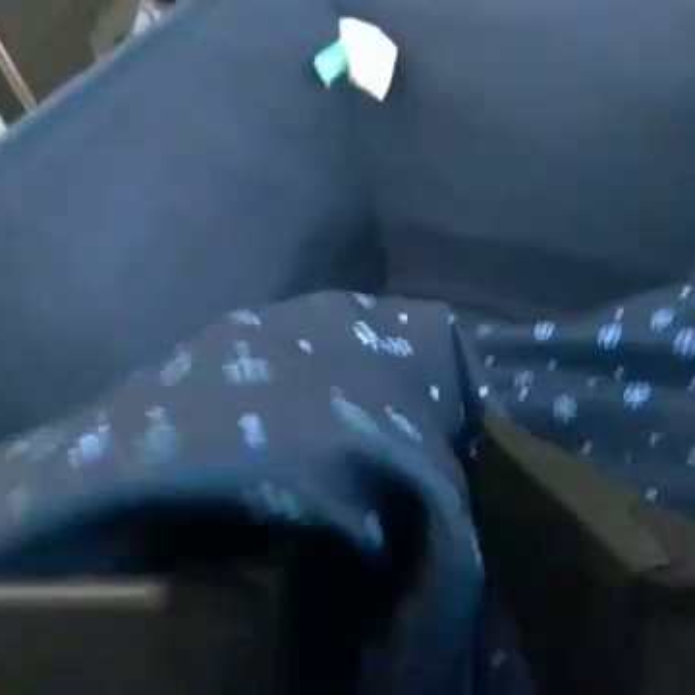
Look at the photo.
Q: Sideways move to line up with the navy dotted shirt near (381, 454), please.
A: left: 0.8 centimetres
